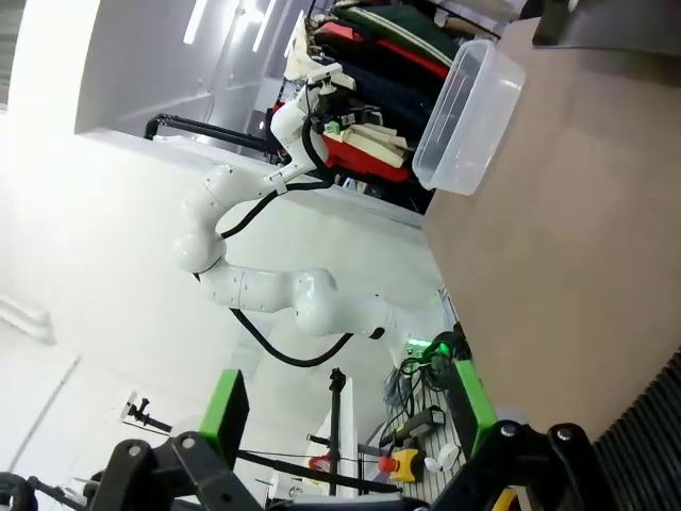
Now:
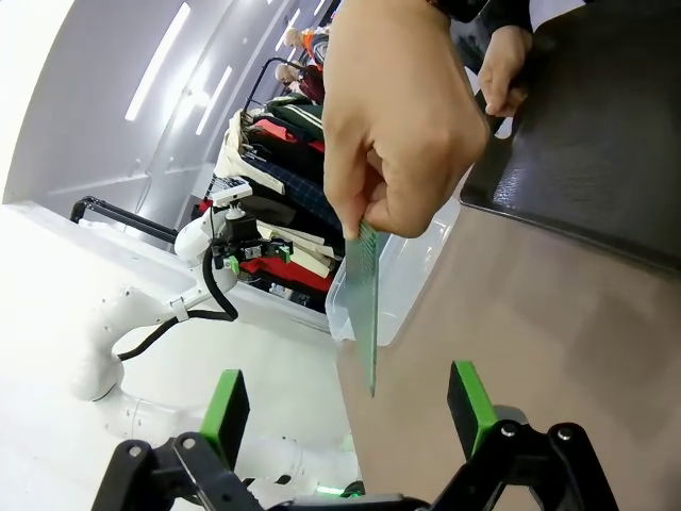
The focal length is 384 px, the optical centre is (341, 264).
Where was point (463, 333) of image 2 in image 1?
[537, 166]
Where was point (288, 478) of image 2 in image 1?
[382, 331]
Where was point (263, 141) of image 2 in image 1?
[330, 41]
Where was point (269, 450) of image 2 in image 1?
[365, 306]
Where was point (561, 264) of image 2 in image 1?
[609, 100]
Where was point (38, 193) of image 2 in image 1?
[108, 120]
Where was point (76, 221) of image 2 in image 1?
[150, 139]
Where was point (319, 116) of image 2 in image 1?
[383, 15]
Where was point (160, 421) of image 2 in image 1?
[265, 284]
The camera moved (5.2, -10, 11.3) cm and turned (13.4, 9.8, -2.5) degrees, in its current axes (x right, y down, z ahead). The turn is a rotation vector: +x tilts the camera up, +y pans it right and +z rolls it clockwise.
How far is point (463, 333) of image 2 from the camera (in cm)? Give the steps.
In image 1: (537, 166)
Lens distortion: too large to triangulate
Depth ~ 48.2 cm
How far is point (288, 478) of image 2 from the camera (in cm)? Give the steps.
In image 1: (382, 331)
Lens distortion: too large to triangulate
Depth ~ 78.7 cm
